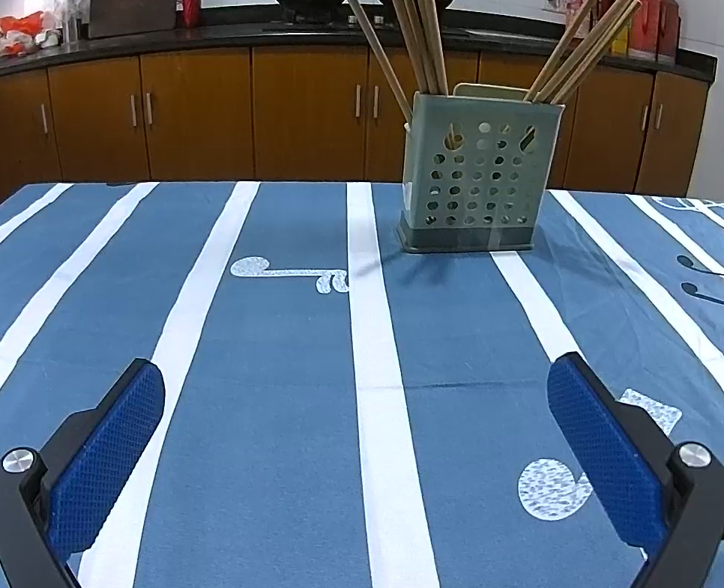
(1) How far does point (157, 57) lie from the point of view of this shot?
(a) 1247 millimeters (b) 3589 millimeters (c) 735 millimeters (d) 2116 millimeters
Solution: a
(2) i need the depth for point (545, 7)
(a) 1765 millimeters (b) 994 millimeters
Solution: a
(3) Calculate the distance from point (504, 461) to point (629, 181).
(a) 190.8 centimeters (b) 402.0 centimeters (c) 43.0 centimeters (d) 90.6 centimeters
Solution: a
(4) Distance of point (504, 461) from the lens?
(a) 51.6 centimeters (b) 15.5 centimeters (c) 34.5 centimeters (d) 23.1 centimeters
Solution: d
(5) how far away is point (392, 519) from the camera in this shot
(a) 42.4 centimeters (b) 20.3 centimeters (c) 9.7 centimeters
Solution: b
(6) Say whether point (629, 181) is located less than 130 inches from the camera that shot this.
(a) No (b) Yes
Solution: b
